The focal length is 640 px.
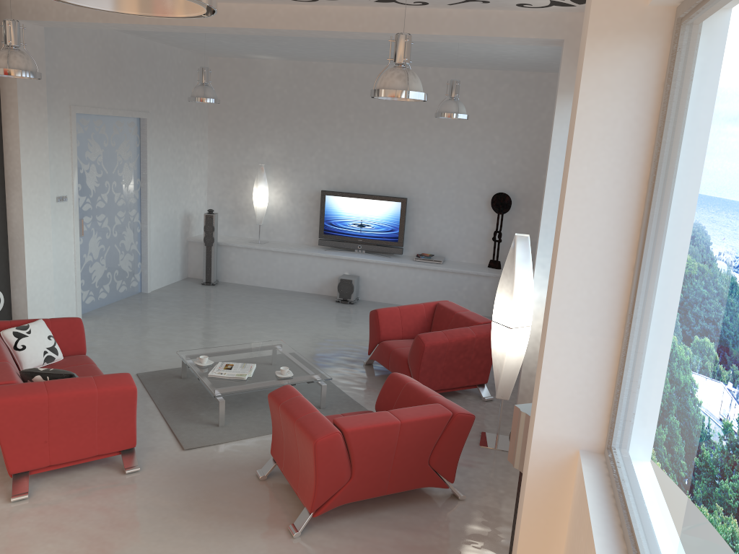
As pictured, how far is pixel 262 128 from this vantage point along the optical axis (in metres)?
10.3

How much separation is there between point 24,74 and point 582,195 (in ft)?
13.9

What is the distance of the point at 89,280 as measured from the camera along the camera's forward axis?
815cm

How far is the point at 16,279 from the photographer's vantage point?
6.72 m

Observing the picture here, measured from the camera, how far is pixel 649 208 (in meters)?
2.46

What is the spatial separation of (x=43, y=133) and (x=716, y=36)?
6.59 meters

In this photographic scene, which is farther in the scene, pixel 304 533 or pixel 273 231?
pixel 273 231

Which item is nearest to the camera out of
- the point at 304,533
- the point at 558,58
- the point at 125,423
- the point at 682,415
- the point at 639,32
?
the point at 682,415

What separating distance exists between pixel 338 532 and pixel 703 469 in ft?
9.68

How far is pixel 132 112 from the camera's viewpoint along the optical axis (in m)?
8.41

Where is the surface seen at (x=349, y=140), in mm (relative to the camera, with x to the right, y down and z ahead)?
(-309, -2126, 9951)

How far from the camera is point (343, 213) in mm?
9951

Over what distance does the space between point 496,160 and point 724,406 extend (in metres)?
8.38

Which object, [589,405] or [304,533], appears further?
[304,533]

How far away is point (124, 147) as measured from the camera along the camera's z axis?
8.52m

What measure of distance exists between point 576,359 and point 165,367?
4.89 meters

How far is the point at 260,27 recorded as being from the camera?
5577 mm

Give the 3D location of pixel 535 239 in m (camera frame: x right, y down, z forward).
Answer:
(2.48, -0.57, 9.57)

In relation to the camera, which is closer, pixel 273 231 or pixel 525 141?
pixel 525 141

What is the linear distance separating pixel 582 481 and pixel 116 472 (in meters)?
3.36

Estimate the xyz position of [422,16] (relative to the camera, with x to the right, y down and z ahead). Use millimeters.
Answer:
(434, -2130, 5239)

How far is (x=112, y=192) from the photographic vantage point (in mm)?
8382

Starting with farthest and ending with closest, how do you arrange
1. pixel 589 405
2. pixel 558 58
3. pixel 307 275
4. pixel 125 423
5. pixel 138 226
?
pixel 307 275 → pixel 138 226 → pixel 558 58 → pixel 125 423 → pixel 589 405
